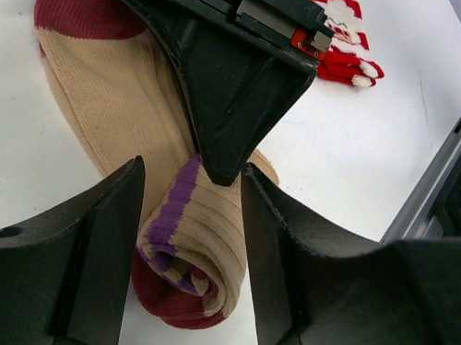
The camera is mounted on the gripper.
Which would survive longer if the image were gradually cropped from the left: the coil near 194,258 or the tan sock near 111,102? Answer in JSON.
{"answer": "the coil"}
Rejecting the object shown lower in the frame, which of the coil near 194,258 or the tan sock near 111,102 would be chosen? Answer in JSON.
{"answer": "the tan sock"}
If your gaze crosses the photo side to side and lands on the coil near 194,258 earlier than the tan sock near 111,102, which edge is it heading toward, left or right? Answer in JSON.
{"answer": "left"}
